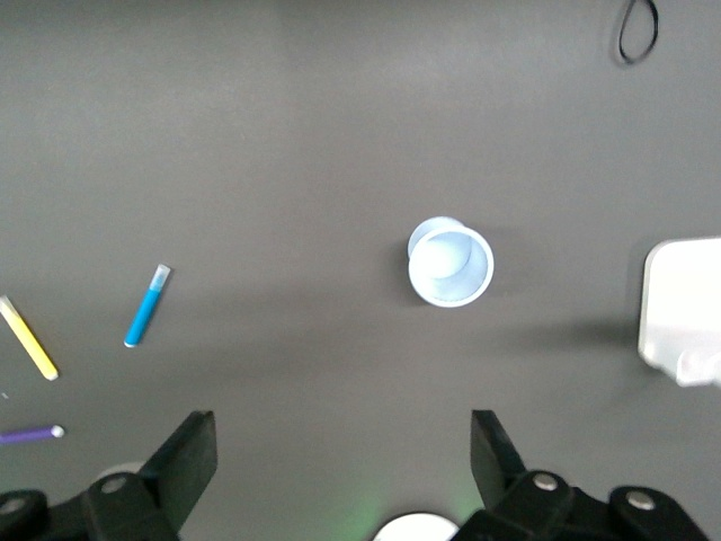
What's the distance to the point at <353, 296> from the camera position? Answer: 584 millimeters
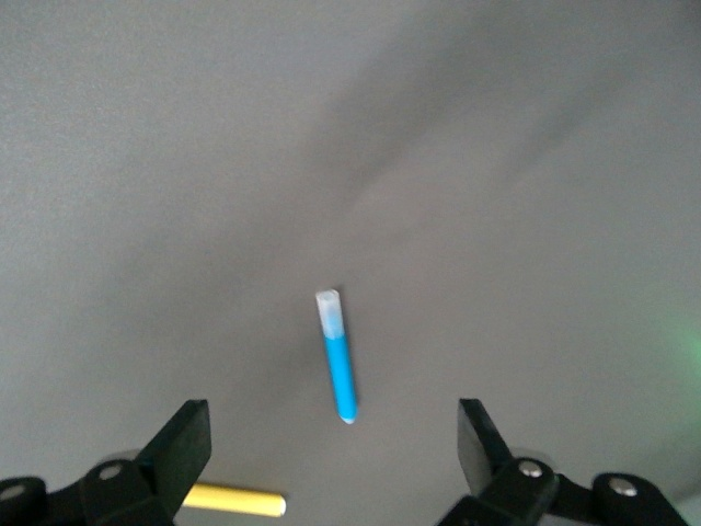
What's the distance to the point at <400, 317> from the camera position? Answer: 324 millimeters
